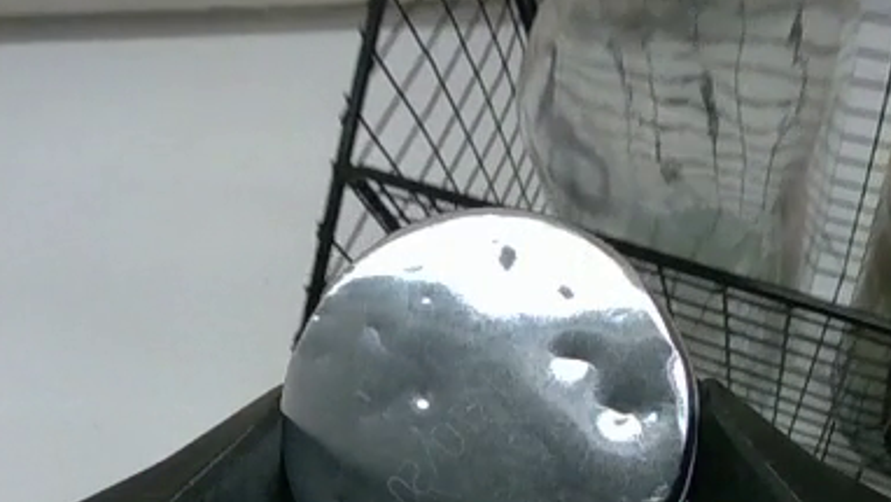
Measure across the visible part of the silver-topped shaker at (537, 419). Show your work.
Actual span ~ 5.7 cm
Endpoints: (285, 419), (696, 419)
Apparent span = 696 - 285 = 411 px
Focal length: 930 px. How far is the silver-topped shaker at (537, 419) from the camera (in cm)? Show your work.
Distance from the camera = focal length * actual span / apparent span = 930 * 5.7 / 411 = 12.9 cm
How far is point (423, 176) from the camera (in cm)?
43.7
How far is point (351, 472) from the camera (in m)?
0.13
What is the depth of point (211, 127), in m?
0.48
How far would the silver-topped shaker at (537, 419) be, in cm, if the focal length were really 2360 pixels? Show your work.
Distance from the camera = focal length * actual span / apparent span = 2360 * 5.7 / 411 = 32.7 cm
